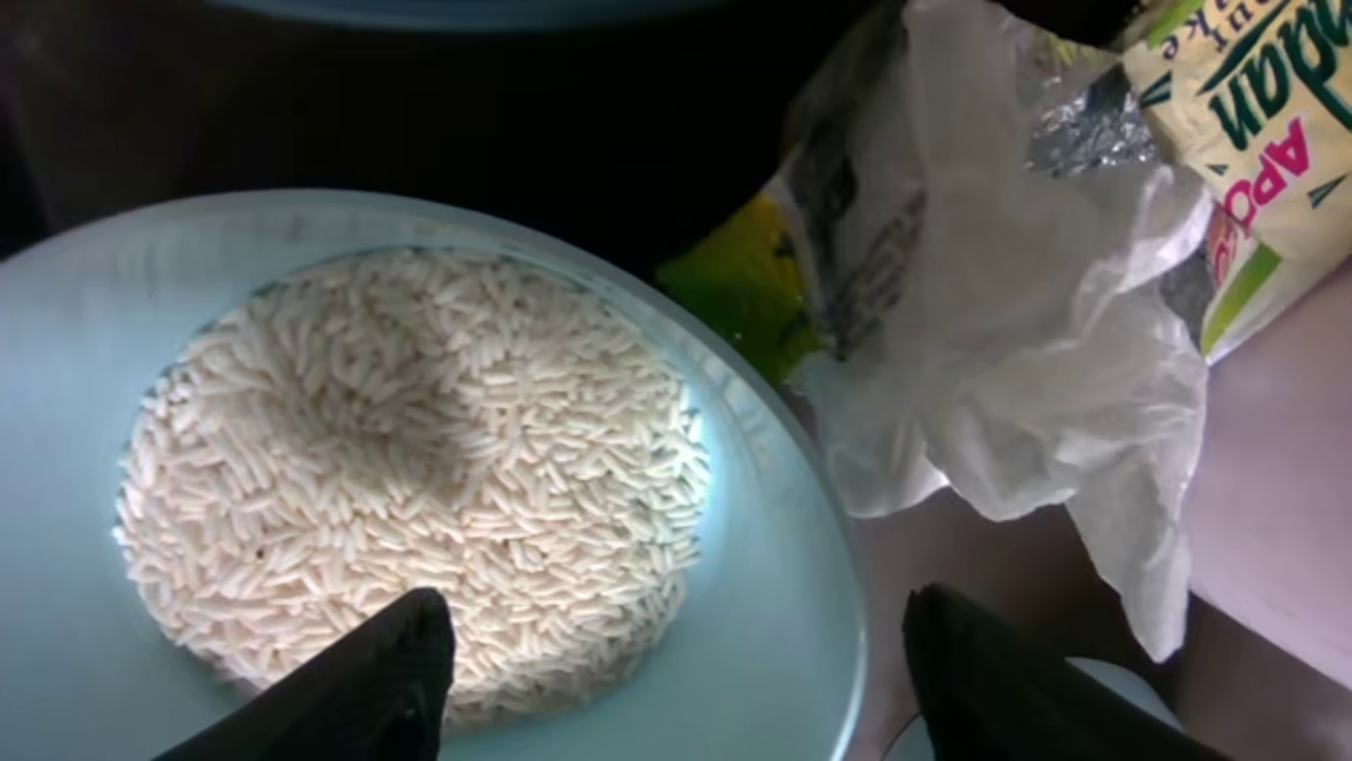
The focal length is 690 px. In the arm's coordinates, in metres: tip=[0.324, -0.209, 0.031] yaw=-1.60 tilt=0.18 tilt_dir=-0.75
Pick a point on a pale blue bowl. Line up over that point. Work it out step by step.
Pale blue bowl: at (744, 694)
Spot straight below the gripper: (657, 522)
Offset right in the image ≈ 0.012 m
Offset up in the image ≈ -0.020 m
Image right, in the arm's axes = (cos(yaw), sin(yaw)) = (cos(-1.60), sin(-1.60)) = (-0.029, -1.000)
Image up, in the arm's axes = (-sin(yaw), cos(yaw)) = (1.000, -0.029)
Move = offset right × image right + offset up × image up = 0.012 × (-0.029, -1.000) + (-0.020) × (1.000, -0.029) = (-0.020, -0.011) m
New position = tip + move = (0.324, -0.209) + (-0.020, -0.011) = (0.304, -0.220) m
Length of the move = √((-0.020)² + (-0.011)²) = 0.023 m
Lined up to begin with (within 0.02 m)? 0.023 ≥ 0.02, so no
